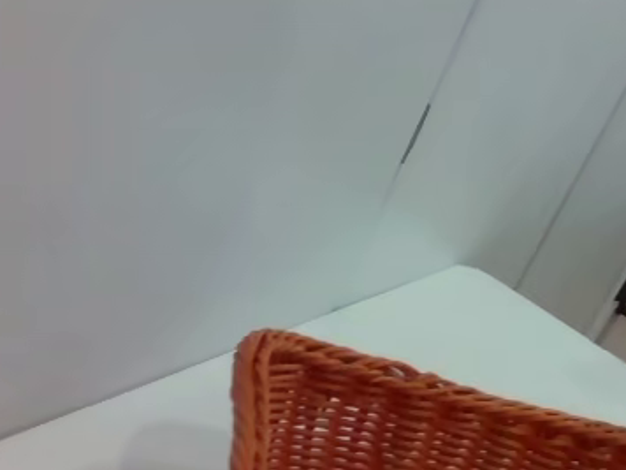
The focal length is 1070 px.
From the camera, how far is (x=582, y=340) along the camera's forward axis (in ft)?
2.932

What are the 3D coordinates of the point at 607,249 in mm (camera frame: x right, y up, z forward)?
(369, -18, 1334)

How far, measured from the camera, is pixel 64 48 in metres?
0.391

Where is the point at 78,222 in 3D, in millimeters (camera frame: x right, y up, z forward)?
(-100, 5, 461)

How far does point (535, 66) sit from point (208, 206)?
342 millimetres

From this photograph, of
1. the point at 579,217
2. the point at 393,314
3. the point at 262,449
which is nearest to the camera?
the point at 262,449

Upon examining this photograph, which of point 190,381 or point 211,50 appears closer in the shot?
point 211,50

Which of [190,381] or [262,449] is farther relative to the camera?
[190,381]

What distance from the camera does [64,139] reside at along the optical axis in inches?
16.56

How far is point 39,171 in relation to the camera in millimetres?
421

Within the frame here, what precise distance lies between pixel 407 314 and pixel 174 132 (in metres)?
0.384

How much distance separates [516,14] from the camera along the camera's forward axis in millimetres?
695

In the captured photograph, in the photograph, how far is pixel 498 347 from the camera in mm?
825

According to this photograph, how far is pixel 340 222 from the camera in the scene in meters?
0.679

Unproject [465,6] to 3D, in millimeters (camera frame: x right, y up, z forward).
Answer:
(89, 133, 627)

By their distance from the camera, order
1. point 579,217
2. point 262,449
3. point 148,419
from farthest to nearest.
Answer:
point 579,217 → point 148,419 → point 262,449

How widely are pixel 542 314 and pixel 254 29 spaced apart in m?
0.515

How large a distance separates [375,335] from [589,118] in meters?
0.335

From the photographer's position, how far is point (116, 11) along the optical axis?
40.0 centimetres

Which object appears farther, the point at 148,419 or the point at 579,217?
the point at 579,217

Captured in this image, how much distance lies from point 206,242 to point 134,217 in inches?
2.87

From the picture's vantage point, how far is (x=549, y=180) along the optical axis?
982 mm

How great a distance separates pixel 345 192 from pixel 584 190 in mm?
509
